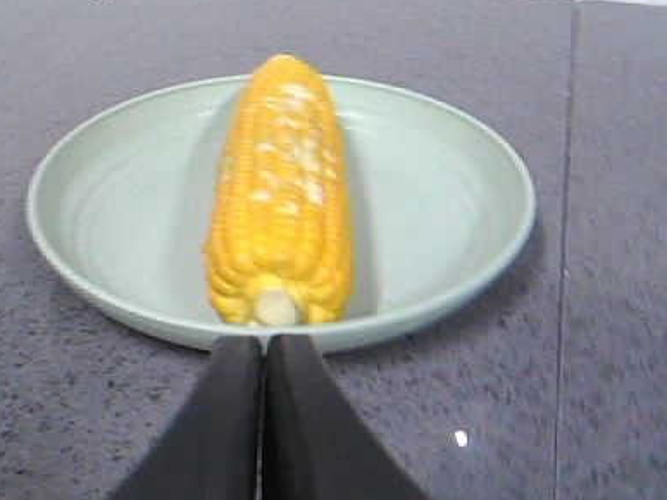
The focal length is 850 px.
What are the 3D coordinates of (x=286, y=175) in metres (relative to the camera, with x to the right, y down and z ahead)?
(-0.016, -0.027, 0.303)

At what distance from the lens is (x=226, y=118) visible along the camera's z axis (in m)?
0.409

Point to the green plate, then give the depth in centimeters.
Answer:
[114,204], 35.6 centimeters

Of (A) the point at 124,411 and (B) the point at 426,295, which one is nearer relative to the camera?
(A) the point at 124,411

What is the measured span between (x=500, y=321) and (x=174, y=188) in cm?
15.1

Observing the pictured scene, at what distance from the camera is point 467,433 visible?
0.271 meters

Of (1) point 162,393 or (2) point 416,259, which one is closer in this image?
(1) point 162,393

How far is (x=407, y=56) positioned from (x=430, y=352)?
0.273 meters

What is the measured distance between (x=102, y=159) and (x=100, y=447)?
15.3 centimetres

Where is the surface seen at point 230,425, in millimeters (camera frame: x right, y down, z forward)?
(-11, 18, 90)

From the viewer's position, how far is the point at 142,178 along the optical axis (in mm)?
374

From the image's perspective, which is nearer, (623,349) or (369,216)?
(623,349)

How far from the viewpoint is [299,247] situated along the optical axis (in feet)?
0.911

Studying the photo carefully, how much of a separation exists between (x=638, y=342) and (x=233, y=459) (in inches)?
10.08

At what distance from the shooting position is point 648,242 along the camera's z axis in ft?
1.193

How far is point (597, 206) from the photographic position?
1.265 feet

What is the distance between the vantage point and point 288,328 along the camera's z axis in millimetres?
267

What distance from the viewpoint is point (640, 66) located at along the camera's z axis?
519 millimetres
